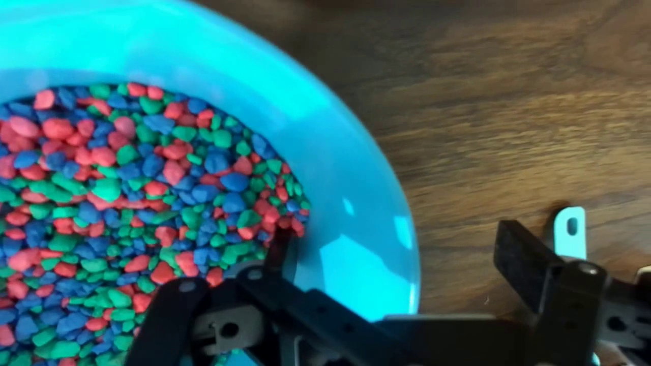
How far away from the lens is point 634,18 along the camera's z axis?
0.580ft

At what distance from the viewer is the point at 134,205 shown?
140 mm

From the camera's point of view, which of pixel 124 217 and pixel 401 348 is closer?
pixel 401 348

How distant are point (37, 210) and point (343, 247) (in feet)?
0.367

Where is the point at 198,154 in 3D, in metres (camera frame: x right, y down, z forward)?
(-0.049, -0.012, 0.140)

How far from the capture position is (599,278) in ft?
0.365

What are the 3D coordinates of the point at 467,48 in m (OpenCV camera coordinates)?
(0.057, -0.057, 0.154)

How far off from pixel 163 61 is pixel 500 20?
0.133 meters

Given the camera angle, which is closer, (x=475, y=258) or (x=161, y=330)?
(x=161, y=330)

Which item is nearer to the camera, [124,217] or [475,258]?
[124,217]

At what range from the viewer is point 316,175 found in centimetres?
14.4

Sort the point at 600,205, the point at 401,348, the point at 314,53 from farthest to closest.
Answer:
the point at 600,205 > the point at 314,53 > the point at 401,348

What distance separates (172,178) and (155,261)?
0.036m

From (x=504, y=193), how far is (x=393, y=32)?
101 millimetres

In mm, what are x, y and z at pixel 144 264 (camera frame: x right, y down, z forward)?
(-73, 31, 147)

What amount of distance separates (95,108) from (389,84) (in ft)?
0.353

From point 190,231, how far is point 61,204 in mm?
45

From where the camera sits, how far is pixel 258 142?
144 mm

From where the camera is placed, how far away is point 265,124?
0.137 metres

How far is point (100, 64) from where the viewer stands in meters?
0.117

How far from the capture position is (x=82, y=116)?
0.126 meters

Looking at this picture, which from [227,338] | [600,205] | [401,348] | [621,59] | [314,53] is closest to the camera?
[401,348]

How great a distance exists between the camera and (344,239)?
15.1cm
